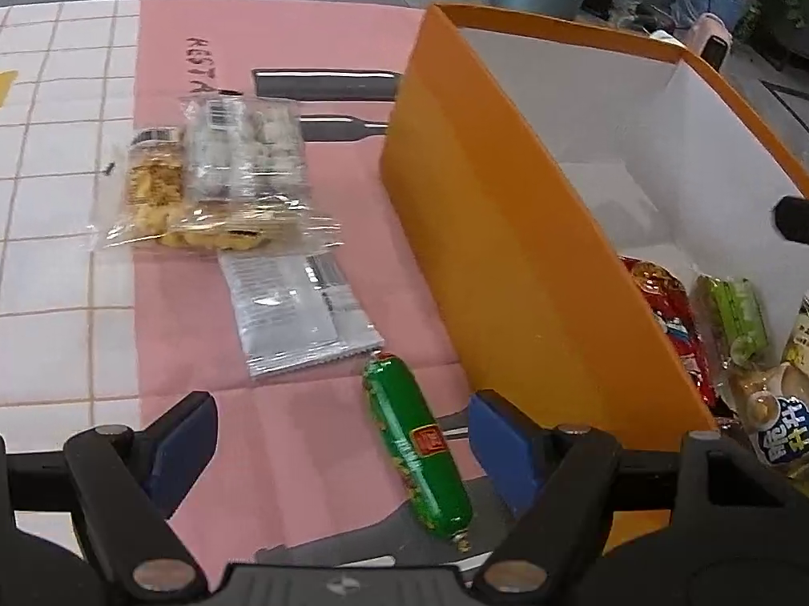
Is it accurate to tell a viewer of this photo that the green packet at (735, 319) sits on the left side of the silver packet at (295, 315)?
No.
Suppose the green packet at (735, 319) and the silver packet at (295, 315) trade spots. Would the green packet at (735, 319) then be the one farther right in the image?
No.
